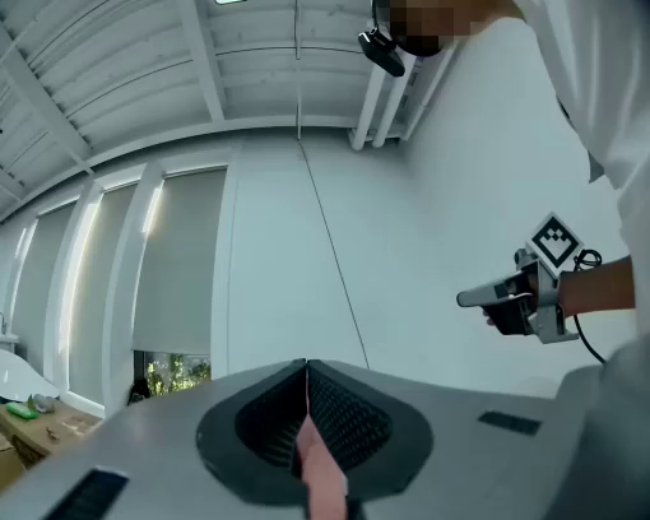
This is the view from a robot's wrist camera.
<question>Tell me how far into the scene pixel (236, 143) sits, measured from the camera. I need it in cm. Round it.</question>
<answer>146 centimetres.</answer>
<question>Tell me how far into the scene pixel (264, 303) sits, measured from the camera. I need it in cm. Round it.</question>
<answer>105 centimetres.</answer>
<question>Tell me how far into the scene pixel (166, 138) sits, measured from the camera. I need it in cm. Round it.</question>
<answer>125 centimetres.</answer>
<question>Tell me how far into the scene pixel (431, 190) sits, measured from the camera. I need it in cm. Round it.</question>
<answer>140 centimetres.</answer>
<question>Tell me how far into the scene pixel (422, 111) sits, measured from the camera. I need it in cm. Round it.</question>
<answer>120 centimetres.</answer>
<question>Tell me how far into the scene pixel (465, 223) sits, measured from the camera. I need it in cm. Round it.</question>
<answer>112 centimetres.</answer>
